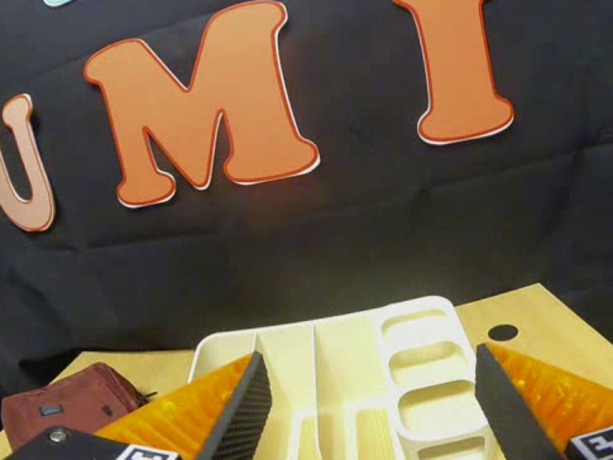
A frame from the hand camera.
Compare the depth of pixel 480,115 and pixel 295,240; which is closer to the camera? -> Pixel 480,115.
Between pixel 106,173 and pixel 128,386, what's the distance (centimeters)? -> 42.1 centimeters.
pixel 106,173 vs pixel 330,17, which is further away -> Pixel 106,173.
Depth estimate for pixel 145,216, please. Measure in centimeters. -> 67.9 centimeters.
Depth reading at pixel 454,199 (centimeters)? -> 64.0 centimeters.
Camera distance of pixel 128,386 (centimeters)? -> 62.2 centimeters.
